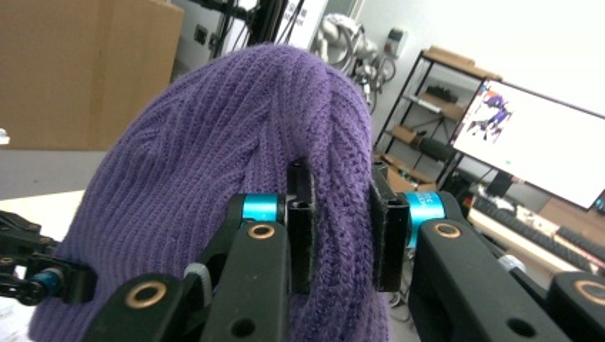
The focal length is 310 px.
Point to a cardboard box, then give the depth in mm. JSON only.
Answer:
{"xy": [79, 71], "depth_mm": 1494}

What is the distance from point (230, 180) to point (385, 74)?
11.290 feet

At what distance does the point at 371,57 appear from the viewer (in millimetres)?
3195

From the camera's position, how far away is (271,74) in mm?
109

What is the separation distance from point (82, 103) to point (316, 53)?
1728 millimetres

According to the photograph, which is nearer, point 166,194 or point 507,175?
point 166,194

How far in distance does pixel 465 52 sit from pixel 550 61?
64.4 centimetres

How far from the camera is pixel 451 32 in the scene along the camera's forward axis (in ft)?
9.480

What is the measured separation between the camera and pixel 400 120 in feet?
10.932

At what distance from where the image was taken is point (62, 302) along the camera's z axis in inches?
7.77

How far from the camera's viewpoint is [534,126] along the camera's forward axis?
1.346 m

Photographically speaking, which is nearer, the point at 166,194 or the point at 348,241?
the point at 348,241

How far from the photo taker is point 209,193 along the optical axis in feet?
0.365

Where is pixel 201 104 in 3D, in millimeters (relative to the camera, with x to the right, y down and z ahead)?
(-40, -26, 122)

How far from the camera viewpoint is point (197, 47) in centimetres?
208.0

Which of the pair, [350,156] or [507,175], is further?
[507,175]

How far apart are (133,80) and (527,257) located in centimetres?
198.8

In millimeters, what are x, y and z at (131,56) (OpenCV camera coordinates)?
(-889, -595, 1604)
